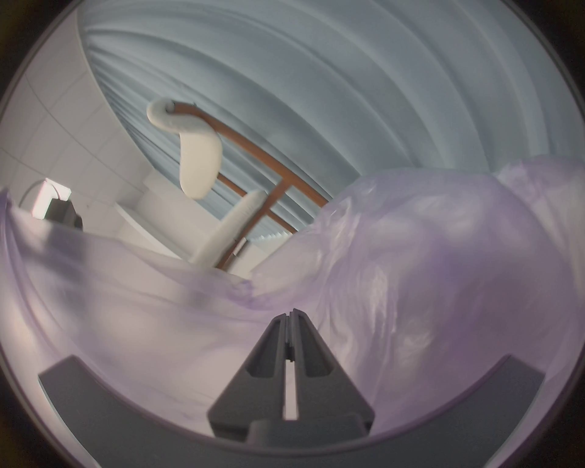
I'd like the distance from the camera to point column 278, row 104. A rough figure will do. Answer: Roughly 38 centimeters.
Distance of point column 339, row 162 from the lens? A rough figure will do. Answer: Close to 48 centimeters.
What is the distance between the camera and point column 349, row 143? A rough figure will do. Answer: 35 centimeters, roughly.
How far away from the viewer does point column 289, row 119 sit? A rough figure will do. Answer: Its depth is about 40 centimeters.
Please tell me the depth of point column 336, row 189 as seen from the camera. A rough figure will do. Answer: Estimated at 54 centimeters.
